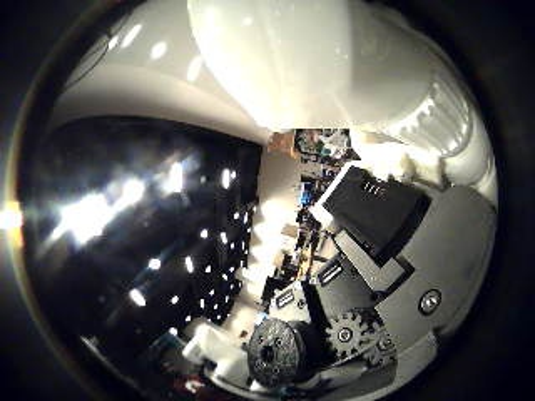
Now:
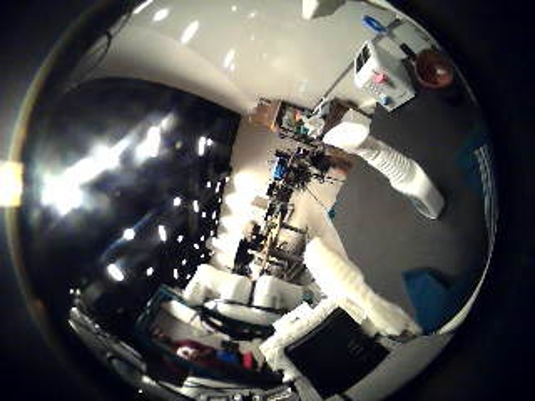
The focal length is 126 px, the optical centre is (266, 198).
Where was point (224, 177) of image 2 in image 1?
[252, 207]
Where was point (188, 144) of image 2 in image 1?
[212, 177]
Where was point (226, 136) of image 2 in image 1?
[251, 166]
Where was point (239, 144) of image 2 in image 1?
[264, 173]
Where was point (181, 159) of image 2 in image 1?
[206, 192]
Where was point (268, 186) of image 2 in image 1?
[297, 213]
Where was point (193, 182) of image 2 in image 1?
[220, 214]
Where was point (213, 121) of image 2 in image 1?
[235, 152]
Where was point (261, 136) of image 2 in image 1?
[284, 162]
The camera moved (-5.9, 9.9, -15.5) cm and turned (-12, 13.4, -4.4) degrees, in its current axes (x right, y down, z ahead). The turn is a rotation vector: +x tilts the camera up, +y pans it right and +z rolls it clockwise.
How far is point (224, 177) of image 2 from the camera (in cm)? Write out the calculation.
In image 1: (252, 207)
Lens distortion: small
Corrected for the turn = (252, 207) rotated by (12, -13.4, 4.4) degrees = (221, 178)
Disparity in x = 221 − 224 = -3 px, too small to triangulate
Depth by eye ≈ 565.3 cm
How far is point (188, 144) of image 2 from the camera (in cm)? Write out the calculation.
In image 1: (212, 177)
Lens distortion: too large to triangulate
Depth by eye ≈ 315.0 cm
